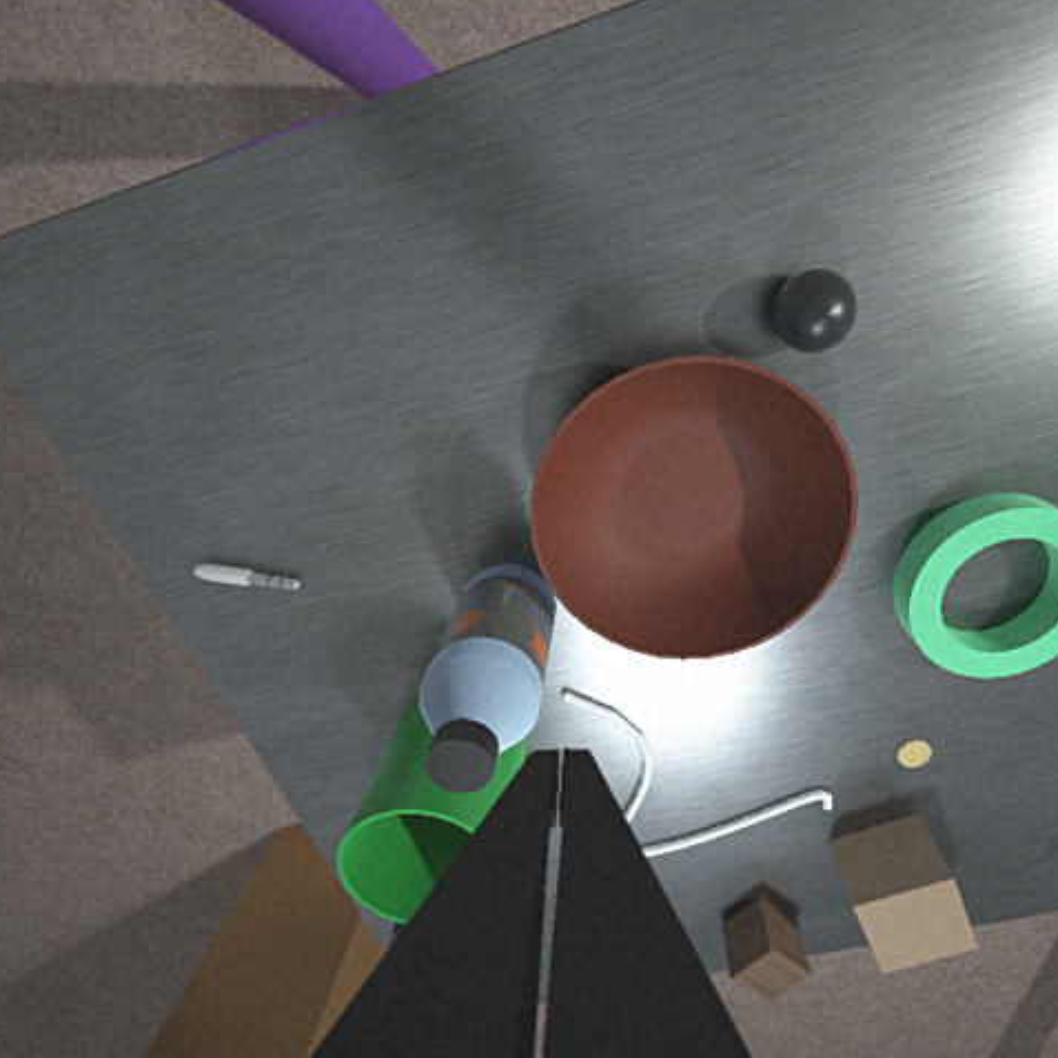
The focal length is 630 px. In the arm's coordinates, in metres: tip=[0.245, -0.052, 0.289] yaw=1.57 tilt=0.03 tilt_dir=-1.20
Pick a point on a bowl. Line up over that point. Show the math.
Bowl: at (693, 509)
Where the gripper would land: (596, 448)
Error right in the image ≈ 0.055 m
Error up in the image ≈ -0.041 m
Image right, in the arm's axes = (cos(yaw), sin(yaw)) = (cos(1.57), sin(1.57)) = (0.001, 1.000)
Image up, in the arm's axes = (-sin(yaw), cos(yaw)) = (-1.000, 0.001)
Move = error right × image right + error up × image up = 0.055 × (0.001, 1.000) + (-0.041) × (-1.000, 0.001) = (0.041, 0.055) m
New position = tip + move = (0.245, -0.052) + (0.041, 0.055) = (0.286, 0.003) m
Length of the move = √(0.041² + 0.055²) = 0.069 m
Already lined up (within 0.02 m)? 0.069 ≥ 0.02, so no
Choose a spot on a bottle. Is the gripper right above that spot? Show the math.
Bottle: at (486, 675)
Where the gripper would land: (596, 448)
Error right in the image ≈ -0.051 m
Error up in the image ≈ -0.083 m
Image right, in the arm's axes = (cos(yaw), sin(yaw)) = (cos(1.57), sin(1.57)) = (0.001, 1.000)
Image up, in the arm's axes = (-sin(yaw), cos(yaw)) = (-1.000, 0.001)
Move = error right × image right + error up × image up = -0.051 × (0.001, 1.000) + (-0.083) × (-1.000, 0.001) = (0.083, -0.051) m
New position = tip + move = (0.245, -0.052) + (0.083, -0.051) = (0.328, -0.103) m
Length of the move = √(0.083² + (-0.051)²) = 0.097 m
Lined up (within 0.02 m)? 0.097 ≥ 0.02, so no
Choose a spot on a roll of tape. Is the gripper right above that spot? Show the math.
Roll of tape: at (1039, 622)
Where the gripper would land: (596, 448)
Error right in the image ≈ 0.266 m
Error up in the image ≈ -0.115 m
Image right, in the arm's axes = (cos(yaw), sin(yaw)) = (cos(1.57), sin(1.57)) = (0.001, 1.000)
Image up, in the arm's axes = (-sin(yaw), cos(yaw)) = (-1.000, 0.001)
Move = error right × image right + error up × image up = 0.266 × (0.001, 1.000) + (-0.115) × (-1.000, 0.001) = (0.115, 0.266) m
New position = tip + move = (0.245, -0.052) + (0.115, 0.266) = (0.360, 0.214) m
Length of the move = √(0.115² + 0.266²) = 0.290 m
Lined up (within 0.02 m)? 0.290 ≥ 0.02, so no
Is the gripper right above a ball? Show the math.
Ball: at (815, 311)
Where the gripper would land: (596, 448)
Error right in the image ≈ 0.105 m
Error up in the image ≈ 0.070 m
Image right, in the arm's axes = (cos(yaw), sin(yaw)) = (cos(1.57), sin(1.57)) = (0.001, 1.000)
Image up, in the arm's axes = (-sin(yaw), cos(yaw)) = (-1.000, 0.001)
Move = error right × image right + error up × image up = 0.105 × (0.001, 1.000) + 0.070 × (-1.000, 0.001) = (-0.070, 0.105) m
New position = tip + move = (0.245, -0.052) + (-0.070, 0.105) = (0.175, 0.053) m
Length of the move = √((-0.070)² + 0.105²) = 0.126 m
Lined up (within 0.02 m)? 0.126 ≥ 0.02, so no
